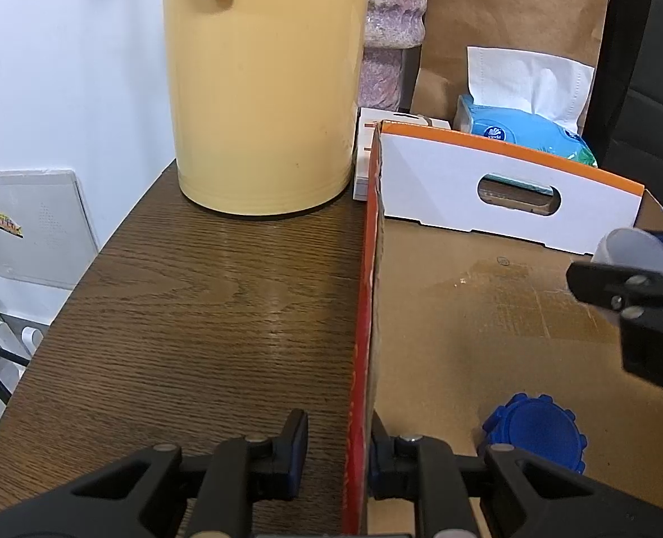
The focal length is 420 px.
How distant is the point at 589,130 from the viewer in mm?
416

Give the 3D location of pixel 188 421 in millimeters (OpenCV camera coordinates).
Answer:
(-68, 70, 180)

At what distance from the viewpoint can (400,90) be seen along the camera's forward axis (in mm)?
447

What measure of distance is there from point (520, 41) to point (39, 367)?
0.517 metres

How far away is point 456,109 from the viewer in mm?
445

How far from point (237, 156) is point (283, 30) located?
89 millimetres

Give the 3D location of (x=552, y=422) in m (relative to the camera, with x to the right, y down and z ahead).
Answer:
(0.106, 0.071, 0.170)

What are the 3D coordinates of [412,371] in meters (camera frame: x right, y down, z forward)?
(0.042, 0.053, 0.210)

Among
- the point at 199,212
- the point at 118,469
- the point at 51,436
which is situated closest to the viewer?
the point at 118,469

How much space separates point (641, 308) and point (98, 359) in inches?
9.80

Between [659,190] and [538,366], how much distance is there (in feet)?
1.220

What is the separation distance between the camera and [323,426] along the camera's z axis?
184 mm

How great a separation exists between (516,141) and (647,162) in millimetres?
210

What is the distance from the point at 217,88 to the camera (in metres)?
0.234

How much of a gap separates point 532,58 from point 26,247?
40.51 inches

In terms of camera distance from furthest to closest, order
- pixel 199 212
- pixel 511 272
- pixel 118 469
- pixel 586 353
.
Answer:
pixel 199 212 > pixel 511 272 > pixel 586 353 > pixel 118 469

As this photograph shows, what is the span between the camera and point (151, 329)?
219mm

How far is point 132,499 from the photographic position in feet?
0.204

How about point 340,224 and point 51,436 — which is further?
point 340,224

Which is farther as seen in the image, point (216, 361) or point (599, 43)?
point (599, 43)

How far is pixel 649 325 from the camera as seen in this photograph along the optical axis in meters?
0.095

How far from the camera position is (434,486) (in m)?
0.071

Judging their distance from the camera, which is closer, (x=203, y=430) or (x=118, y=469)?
(x=118, y=469)
